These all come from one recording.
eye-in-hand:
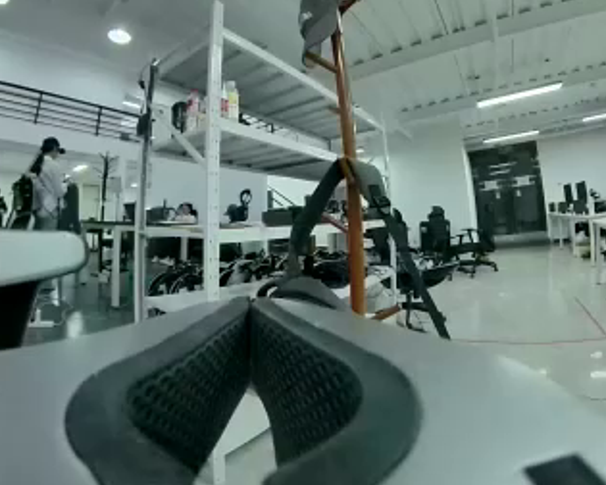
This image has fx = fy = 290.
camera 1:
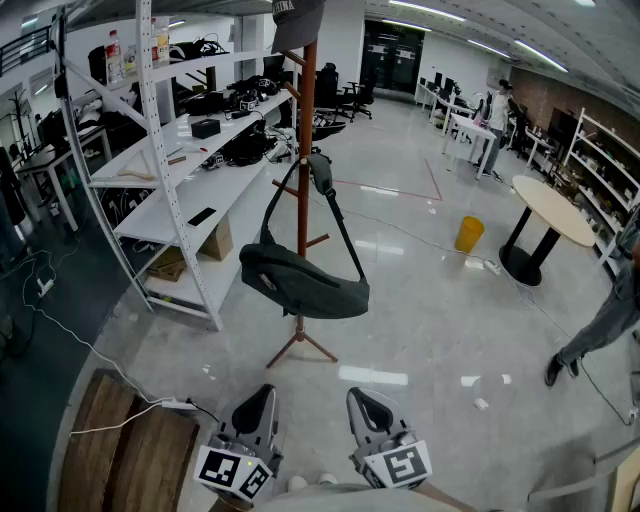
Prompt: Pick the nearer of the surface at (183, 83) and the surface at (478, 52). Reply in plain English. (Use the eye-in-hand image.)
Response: The surface at (183, 83) is in front.

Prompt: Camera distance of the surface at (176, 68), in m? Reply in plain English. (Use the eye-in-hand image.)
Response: 1.20m from the camera.

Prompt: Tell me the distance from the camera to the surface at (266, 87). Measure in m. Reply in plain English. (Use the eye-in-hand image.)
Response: Somewhere near 1.54m.

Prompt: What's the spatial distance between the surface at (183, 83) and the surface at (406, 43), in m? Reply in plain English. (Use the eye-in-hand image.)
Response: Looks like 2.63m.

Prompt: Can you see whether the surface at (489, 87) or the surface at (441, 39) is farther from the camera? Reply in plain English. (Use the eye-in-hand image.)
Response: the surface at (489, 87)

